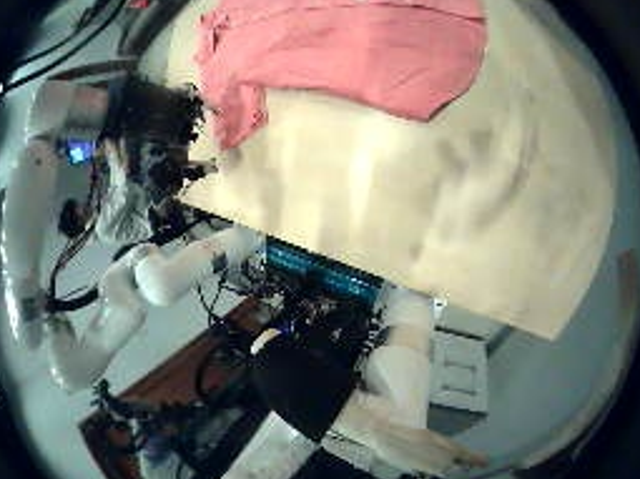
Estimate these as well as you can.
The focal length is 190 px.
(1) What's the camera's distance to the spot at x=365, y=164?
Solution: 28.2cm
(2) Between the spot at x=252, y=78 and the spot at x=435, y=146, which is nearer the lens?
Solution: the spot at x=435, y=146
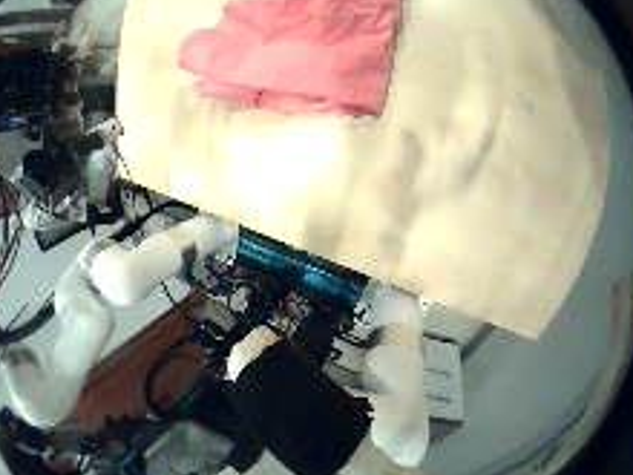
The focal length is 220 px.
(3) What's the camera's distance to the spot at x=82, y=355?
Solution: 17.2cm
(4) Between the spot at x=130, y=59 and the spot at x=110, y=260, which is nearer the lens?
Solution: the spot at x=110, y=260
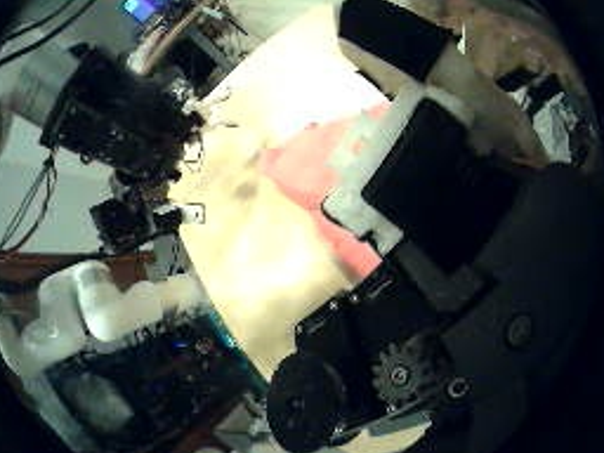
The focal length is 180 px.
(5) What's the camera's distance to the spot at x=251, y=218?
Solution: 34.4cm
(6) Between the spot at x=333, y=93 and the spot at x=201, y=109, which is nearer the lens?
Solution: the spot at x=201, y=109
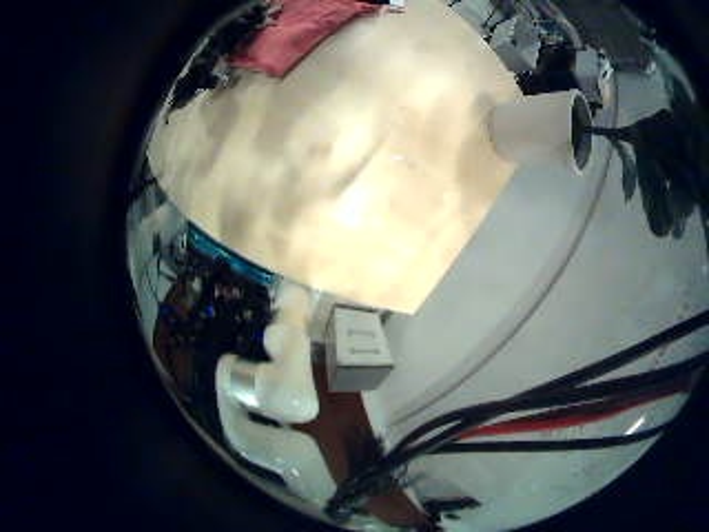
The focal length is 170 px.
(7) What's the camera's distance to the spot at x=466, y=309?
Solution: 85.8cm
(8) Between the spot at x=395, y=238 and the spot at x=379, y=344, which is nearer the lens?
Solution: the spot at x=395, y=238
